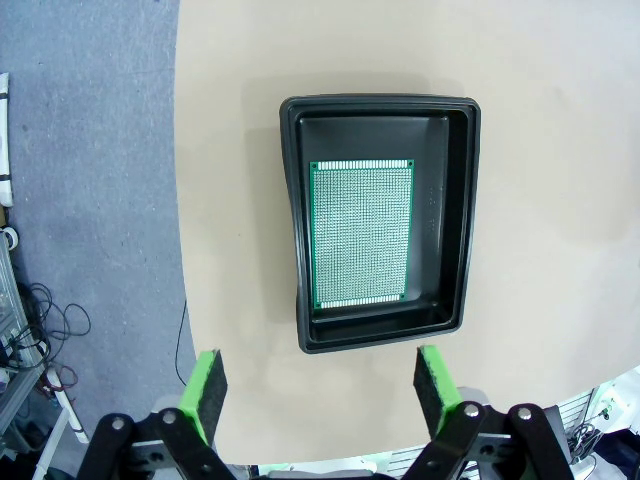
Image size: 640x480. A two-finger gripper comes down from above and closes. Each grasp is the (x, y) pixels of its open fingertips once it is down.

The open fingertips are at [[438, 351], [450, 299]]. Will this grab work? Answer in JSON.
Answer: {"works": false, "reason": "finger_hits_object"}

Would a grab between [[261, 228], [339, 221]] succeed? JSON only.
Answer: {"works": true}

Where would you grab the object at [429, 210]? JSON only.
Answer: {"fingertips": [[374, 351], [379, 292]]}

